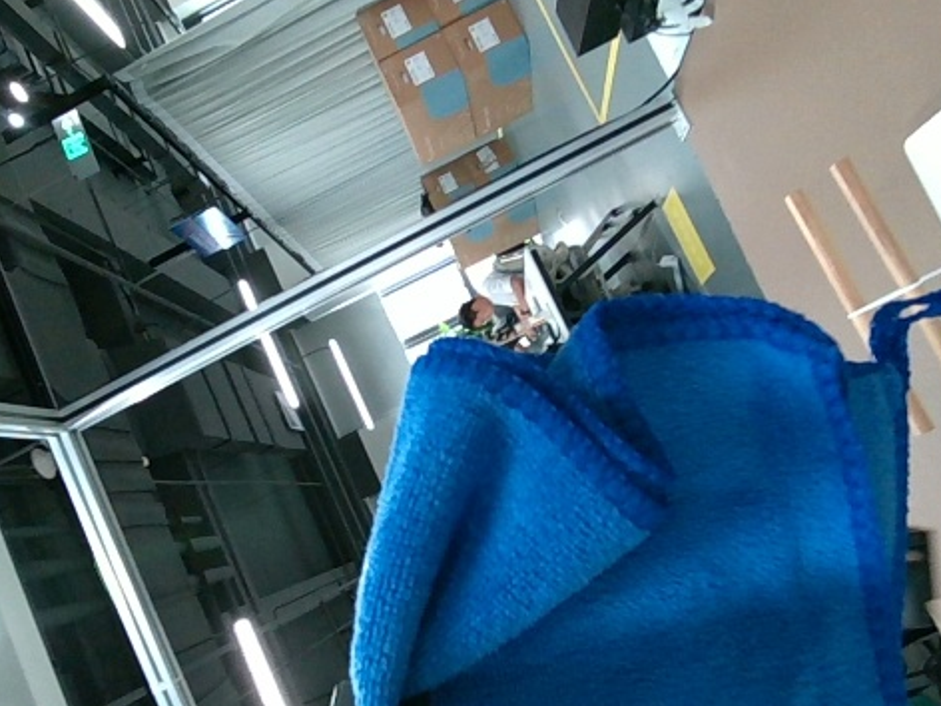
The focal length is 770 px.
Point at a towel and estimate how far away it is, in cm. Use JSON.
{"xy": [634, 569], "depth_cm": 15.5}
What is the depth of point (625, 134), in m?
1.199
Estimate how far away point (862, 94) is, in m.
0.744
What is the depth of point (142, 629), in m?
1.277
